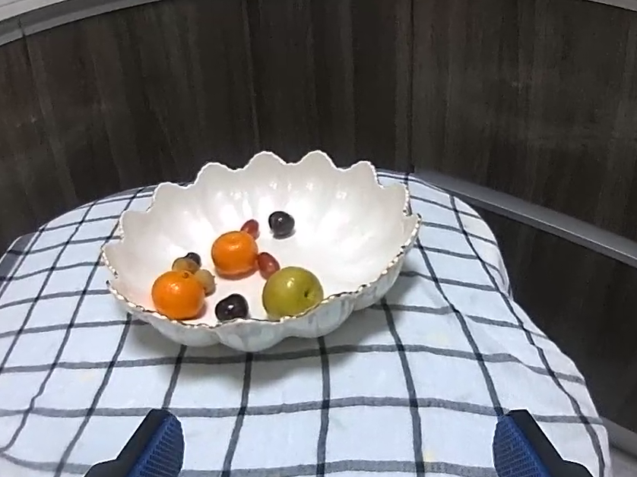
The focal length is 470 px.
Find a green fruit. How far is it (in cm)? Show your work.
Location: (291, 289)
Endpoints: (263, 304), (317, 278)
Apparent size = √((317 − 263)² + (304 − 278)²) = 60 px
Actual size ≈ 4.7 cm
Depth = focal length × actual size / apparent size = 470 × 4.7 / 60 = 36.8 cm
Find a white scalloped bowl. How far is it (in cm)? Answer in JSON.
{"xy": [354, 224], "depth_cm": 48.2}
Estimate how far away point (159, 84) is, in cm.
75.1
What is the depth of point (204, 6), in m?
0.74
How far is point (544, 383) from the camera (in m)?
0.31
